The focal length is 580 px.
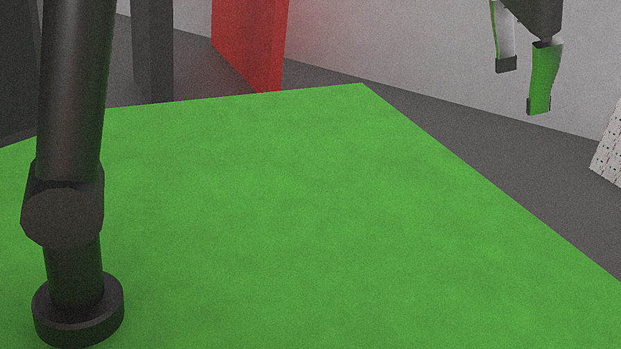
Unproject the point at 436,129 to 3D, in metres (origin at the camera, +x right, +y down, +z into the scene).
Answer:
(0.587, -0.212, 2.693)

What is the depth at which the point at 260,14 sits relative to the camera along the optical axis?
8.571 ft

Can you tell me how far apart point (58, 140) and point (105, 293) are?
19.5cm

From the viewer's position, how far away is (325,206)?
2.722 ft

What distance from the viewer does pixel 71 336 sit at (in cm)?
55.6

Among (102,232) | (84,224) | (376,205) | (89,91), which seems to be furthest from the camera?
(376,205)

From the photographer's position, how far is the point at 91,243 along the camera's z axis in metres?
0.54

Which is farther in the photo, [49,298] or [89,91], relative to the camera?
[49,298]

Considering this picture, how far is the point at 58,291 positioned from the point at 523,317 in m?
0.52

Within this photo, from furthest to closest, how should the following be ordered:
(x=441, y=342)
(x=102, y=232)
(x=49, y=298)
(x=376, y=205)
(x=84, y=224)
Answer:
(x=376, y=205) → (x=102, y=232) → (x=441, y=342) → (x=49, y=298) → (x=84, y=224)

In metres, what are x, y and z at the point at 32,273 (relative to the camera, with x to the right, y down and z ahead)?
(-0.313, 0.112, 0.650)

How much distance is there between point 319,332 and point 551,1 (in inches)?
15.64

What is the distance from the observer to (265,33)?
8.501ft

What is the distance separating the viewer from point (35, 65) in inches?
23.06

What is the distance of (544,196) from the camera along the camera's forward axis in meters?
2.30

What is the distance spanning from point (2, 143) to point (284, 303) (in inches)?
13.55

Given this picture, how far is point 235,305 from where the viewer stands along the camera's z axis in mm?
647

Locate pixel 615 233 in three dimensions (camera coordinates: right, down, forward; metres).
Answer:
(1.125, 0.219, 2.130)

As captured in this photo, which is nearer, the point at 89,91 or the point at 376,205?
the point at 89,91

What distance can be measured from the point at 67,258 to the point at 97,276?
0.144ft

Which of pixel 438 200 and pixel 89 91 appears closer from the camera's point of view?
pixel 89 91

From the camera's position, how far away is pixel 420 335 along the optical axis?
2.104 feet

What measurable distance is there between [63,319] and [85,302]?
25mm
